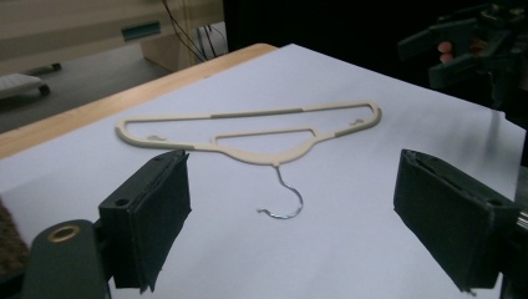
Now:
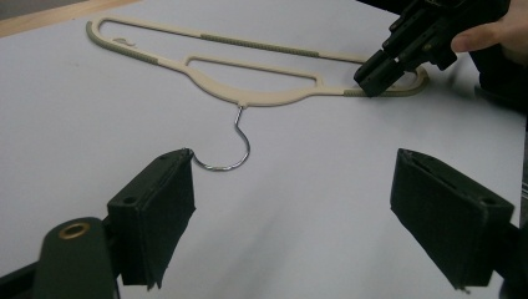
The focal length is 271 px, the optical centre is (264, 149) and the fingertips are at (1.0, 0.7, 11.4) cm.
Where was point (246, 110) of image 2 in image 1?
[281, 168]
